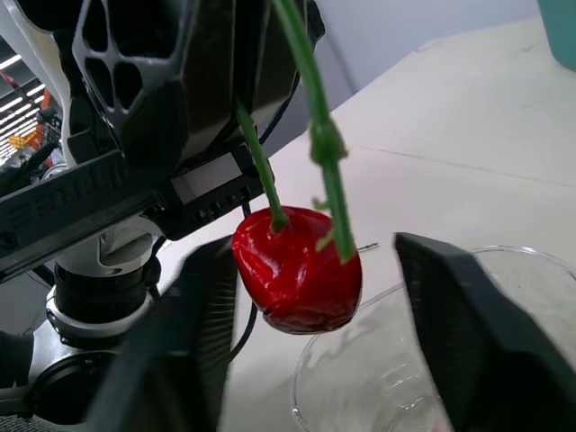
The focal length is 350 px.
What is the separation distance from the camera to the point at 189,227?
3.55 inches

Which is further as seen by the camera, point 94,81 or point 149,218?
point 149,218

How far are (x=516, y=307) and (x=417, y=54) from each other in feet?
2.661

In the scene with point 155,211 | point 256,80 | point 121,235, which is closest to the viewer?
point 256,80

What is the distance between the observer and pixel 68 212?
81 mm

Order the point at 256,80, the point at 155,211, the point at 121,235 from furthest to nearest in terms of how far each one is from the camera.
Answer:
1. the point at 121,235
2. the point at 155,211
3. the point at 256,80

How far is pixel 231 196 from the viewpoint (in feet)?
0.308

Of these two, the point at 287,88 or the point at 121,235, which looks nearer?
the point at 287,88

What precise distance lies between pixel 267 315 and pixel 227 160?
0.135 feet

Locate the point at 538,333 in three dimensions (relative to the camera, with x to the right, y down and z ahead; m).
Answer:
(0.043, 0.020, 0.060)

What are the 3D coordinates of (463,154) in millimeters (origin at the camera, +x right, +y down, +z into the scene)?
(197, -72, 395)

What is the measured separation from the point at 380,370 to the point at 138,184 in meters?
0.223

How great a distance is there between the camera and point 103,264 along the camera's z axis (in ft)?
0.695

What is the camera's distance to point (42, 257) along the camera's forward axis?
8.2 centimetres

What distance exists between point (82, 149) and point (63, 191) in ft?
0.096

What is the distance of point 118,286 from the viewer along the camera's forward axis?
228mm

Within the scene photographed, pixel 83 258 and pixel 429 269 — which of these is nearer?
pixel 429 269

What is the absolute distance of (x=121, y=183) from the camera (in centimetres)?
8.5

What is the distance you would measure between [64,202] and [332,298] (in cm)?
6.5

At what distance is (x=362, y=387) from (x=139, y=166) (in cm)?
22.5

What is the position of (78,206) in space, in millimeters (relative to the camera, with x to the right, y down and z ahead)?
(-50, -3, 82)

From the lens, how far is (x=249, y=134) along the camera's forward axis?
2.89 inches

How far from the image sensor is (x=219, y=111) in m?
0.062
